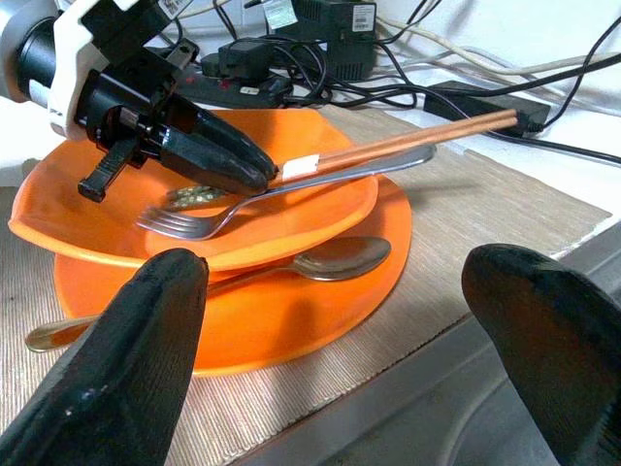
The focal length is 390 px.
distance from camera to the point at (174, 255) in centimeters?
8.9 centimeters.

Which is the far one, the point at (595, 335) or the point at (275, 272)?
The point at (275, 272).

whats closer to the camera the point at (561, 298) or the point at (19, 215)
The point at (561, 298).

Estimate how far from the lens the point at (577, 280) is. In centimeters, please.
7.0 centimeters.

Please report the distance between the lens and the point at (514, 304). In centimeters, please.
8.0 centimeters.

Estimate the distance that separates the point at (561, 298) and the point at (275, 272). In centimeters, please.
16.6 centimeters.

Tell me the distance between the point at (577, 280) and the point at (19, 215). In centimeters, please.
20.9 centimeters.

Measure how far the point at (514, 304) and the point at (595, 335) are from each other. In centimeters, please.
1.9 centimeters.

